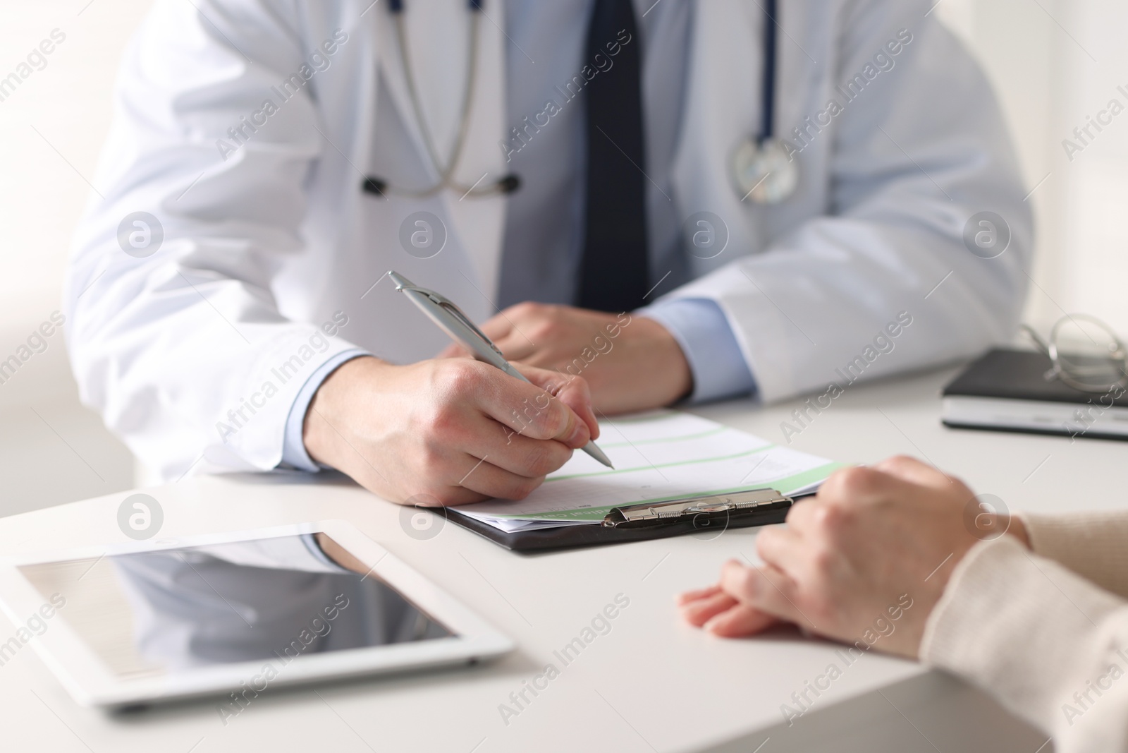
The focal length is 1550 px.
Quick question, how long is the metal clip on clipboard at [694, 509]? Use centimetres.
9.8 centimetres
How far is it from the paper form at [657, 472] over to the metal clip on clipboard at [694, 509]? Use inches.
2.9 inches
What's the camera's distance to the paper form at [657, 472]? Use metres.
0.878 metres
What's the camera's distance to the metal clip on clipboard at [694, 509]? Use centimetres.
80.6 centimetres
